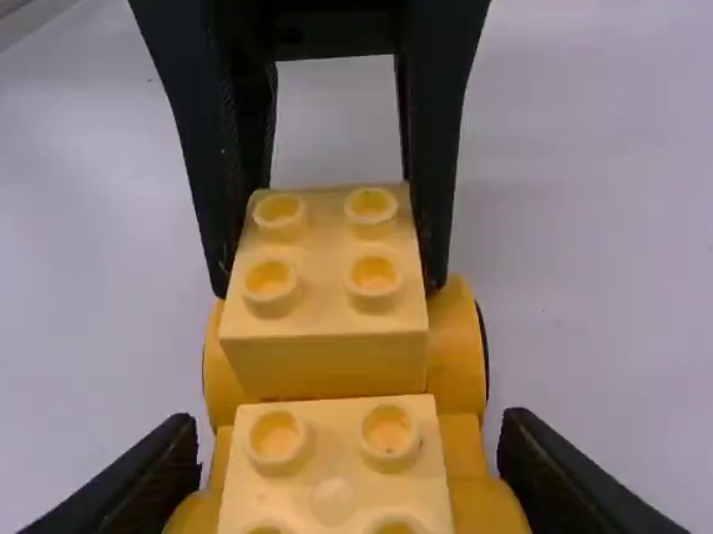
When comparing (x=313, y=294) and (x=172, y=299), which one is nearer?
(x=313, y=294)

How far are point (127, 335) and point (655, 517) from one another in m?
0.135

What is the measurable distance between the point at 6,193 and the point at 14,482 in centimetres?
14.3

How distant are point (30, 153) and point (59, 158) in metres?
0.020

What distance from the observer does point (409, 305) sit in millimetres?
77

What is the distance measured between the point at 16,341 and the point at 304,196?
4.46 inches

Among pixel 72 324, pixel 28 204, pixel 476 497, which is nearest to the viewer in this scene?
pixel 476 497

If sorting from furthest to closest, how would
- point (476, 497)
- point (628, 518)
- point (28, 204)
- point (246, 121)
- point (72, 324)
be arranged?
point (28, 204), point (72, 324), point (246, 121), point (476, 497), point (628, 518)

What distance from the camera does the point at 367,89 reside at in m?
0.246

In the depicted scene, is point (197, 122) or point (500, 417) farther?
point (500, 417)

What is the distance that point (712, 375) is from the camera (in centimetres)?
11.8

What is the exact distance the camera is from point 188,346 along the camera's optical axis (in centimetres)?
13.9

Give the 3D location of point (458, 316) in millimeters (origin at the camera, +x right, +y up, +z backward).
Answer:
(21, -10, -100)

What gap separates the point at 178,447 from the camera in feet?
0.268

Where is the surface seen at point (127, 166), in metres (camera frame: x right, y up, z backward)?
(-0.102, 0.045, -0.215)

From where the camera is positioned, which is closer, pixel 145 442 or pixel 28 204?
pixel 145 442

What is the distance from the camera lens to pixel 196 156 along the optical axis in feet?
0.273

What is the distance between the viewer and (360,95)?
24.2cm

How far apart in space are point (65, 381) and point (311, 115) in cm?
15.5

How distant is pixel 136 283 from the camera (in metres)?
0.160

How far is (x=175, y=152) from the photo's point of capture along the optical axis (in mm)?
219

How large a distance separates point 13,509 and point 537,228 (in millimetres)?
162

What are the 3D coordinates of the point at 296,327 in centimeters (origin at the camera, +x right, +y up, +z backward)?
(-0.9, -0.9, -7.6)
